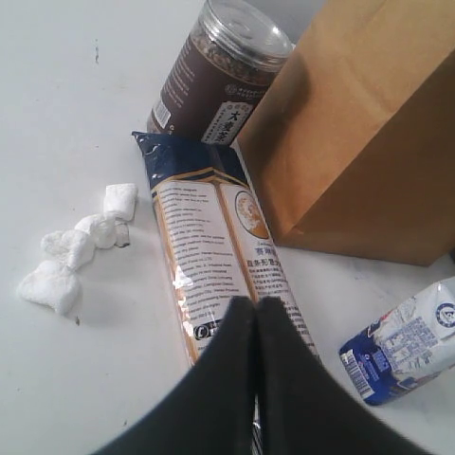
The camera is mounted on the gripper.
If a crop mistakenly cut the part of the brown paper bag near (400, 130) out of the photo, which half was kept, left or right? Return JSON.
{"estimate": "left"}

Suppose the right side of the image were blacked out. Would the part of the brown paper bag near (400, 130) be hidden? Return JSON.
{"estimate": "yes"}

